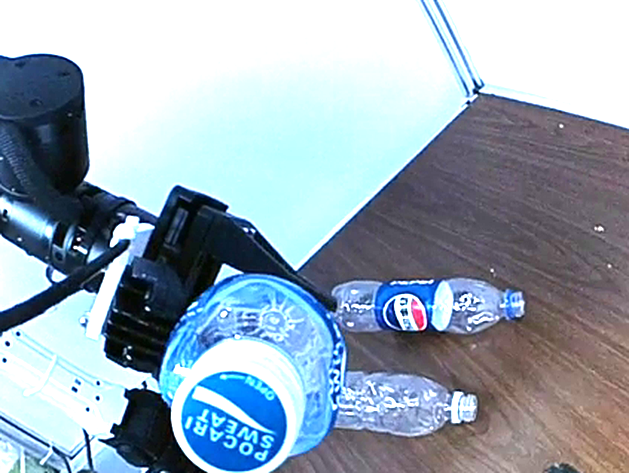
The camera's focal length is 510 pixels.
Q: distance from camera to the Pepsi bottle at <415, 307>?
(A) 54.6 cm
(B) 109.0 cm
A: A
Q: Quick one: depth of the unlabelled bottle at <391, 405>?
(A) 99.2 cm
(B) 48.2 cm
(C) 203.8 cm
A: B
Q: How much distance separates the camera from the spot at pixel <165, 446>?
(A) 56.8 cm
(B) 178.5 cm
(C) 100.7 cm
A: A
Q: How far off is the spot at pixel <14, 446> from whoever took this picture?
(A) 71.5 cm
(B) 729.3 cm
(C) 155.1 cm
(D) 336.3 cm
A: A
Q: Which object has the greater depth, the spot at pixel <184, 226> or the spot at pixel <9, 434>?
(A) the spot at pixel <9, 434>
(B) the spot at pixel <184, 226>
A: A
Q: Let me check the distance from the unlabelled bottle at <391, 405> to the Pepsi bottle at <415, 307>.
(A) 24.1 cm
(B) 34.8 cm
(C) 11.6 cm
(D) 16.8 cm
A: C
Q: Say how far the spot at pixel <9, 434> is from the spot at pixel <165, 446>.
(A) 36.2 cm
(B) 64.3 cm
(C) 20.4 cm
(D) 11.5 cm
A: A
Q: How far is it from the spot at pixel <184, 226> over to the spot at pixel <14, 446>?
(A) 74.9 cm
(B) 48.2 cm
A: A
